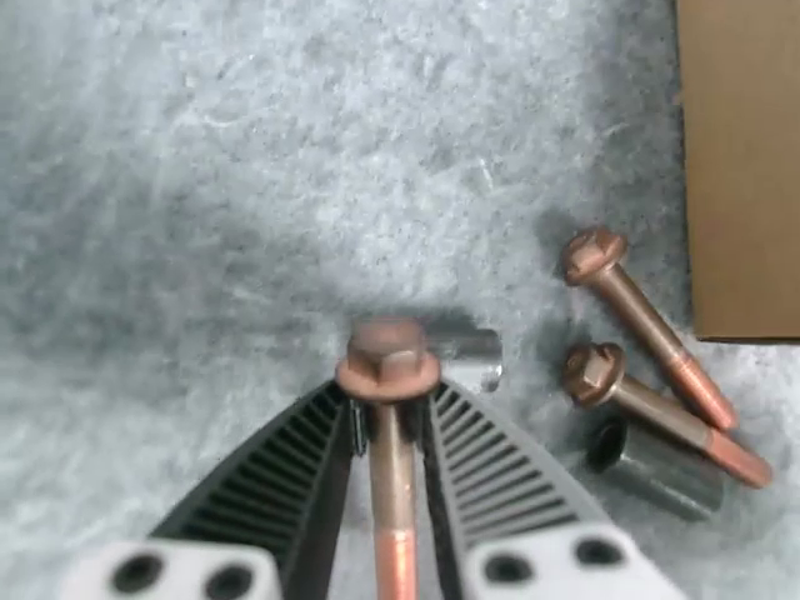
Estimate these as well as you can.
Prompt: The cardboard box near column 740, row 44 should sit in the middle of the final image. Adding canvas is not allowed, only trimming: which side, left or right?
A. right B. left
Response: B

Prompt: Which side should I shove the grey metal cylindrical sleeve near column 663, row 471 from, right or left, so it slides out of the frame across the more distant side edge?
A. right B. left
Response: A

